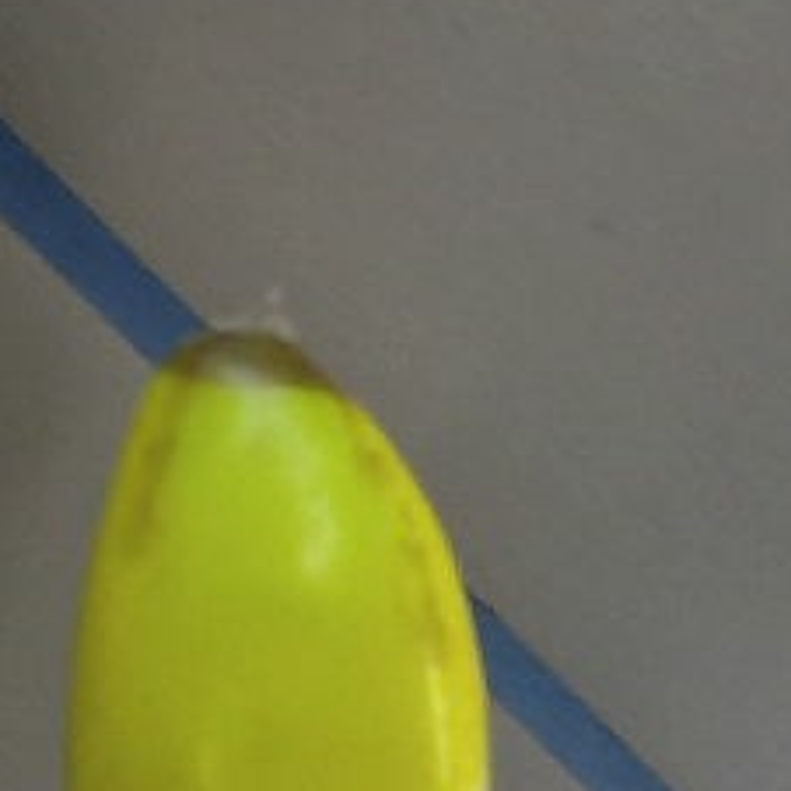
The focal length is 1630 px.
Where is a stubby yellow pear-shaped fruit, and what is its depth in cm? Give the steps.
Location: (281, 705)
Endpoints: (70, 728), (483, 710)
Span in the image = sqrt((483 - 70)**2 + (728 - 710)**2) = 413 px
Physical span ~ 3.8 cm
Depth = focal length * physical span / span in the image = 1630 * 3.8 / 413 = 15.0 cm
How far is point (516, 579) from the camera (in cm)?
25.7
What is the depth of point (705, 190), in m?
0.27
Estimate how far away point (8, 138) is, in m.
0.22
